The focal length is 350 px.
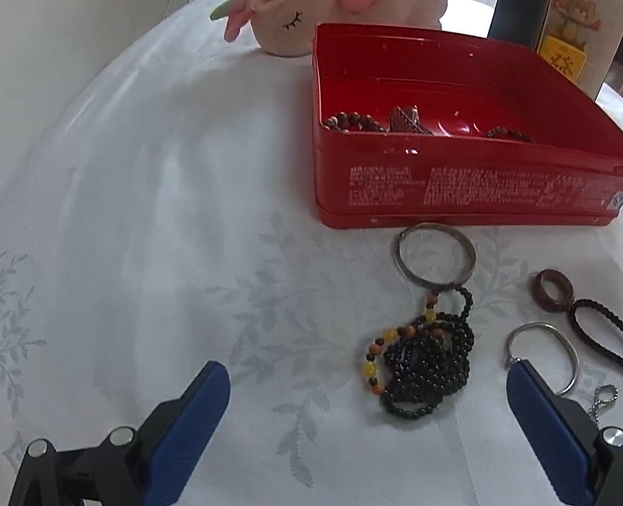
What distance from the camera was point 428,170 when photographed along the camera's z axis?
0.568ft

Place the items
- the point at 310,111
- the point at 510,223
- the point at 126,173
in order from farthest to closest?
the point at 310,111
the point at 126,173
the point at 510,223

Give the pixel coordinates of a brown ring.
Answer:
(551, 289)

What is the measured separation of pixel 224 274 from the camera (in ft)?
0.632

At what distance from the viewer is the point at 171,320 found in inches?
6.92

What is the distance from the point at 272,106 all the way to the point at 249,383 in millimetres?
250

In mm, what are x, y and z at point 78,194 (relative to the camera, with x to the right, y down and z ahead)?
(-208, -53, 252)

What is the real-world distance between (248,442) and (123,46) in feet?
5.708

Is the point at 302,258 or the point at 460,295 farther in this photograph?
the point at 302,258

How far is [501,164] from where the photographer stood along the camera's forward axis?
16.8 cm

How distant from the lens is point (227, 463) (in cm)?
13.0

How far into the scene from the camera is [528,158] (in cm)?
16.3

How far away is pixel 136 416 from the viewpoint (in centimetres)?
14.3

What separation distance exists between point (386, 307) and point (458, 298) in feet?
0.134

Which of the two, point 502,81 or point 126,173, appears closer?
point 126,173

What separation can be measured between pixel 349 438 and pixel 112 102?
0.450 m

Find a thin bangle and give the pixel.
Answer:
[434,256]

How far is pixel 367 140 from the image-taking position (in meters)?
0.160

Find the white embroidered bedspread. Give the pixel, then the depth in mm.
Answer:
[102, 216], 231 mm

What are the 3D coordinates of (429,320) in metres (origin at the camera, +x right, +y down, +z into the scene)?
(0.058, 0.034, 0.162)
